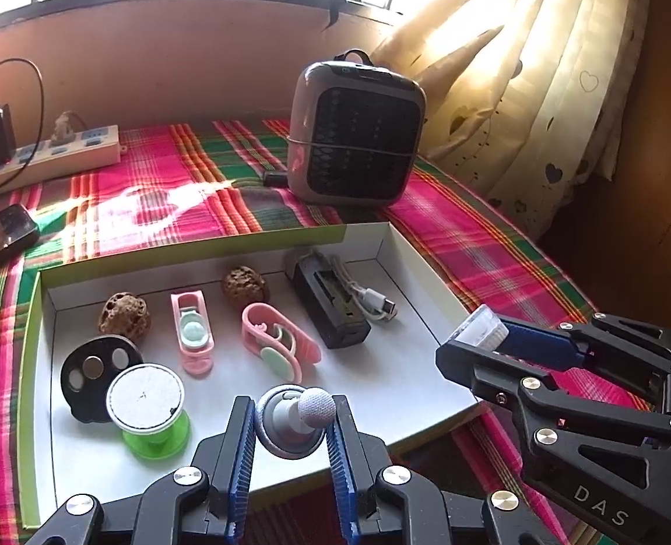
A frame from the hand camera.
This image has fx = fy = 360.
1. What's the distance between the point at [207, 509] and the white-floored tray seen at [412, 386]?
I'd say 0.155 meters.
2. Which one is less deep in the scene, the point at [5, 187] or the white-floored tray seen at [412, 386]?
The white-floored tray seen at [412, 386] is the nearer one.
3. Tell me how far into the scene the point at [382, 51] sits, measured from the camera.
Close to 0.479 meters.
4. dist the point at [5, 187] to the point at [307, 347]?
I'd say 0.369 meters.
5. Compute the norm of the vector from the point at [61, 407] to the point at [533, 232].
Around 0.997 meters, point to point.
6. Find the distance between the point at [382, 51] and the point at [249, 288].
It's about 0.470 meters.
7. The point at [61, 407] — depth?
That's 0.131 meters.
